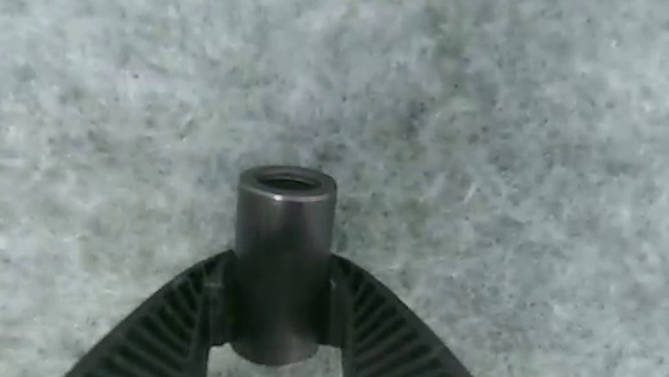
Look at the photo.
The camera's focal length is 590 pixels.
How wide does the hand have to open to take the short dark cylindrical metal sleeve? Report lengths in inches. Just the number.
0.7
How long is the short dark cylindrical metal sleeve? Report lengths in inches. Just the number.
1.6
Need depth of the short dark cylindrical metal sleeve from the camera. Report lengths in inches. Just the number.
4.3
